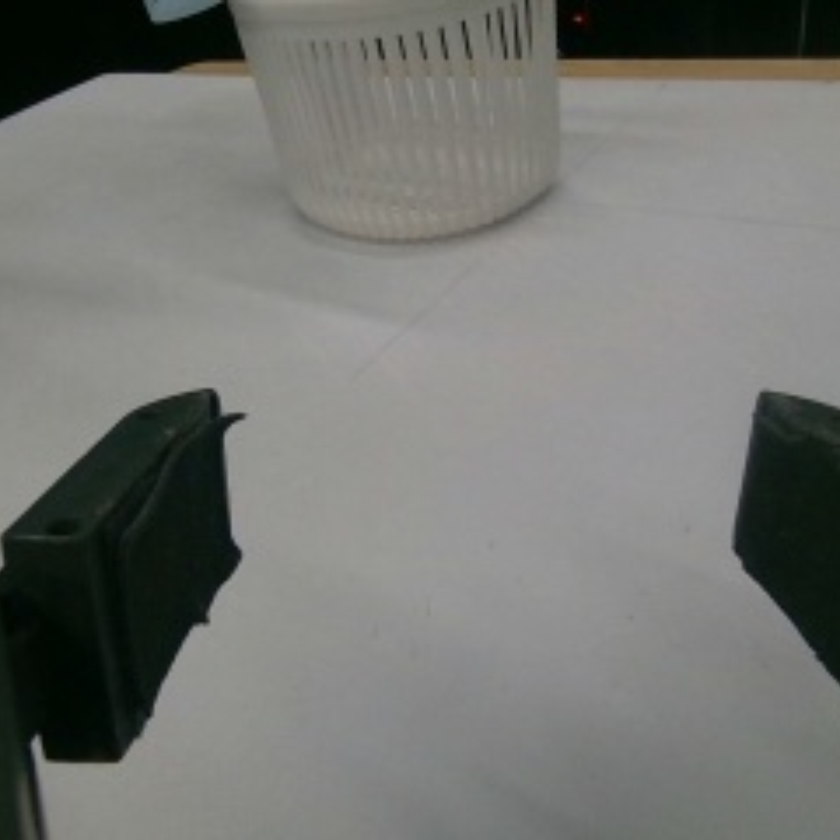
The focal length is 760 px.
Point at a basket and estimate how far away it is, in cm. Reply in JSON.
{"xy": [404, 82], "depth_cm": 27.1}
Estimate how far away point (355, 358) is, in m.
0.254
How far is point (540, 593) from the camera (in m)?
0.170
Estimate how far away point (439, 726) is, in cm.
15.0
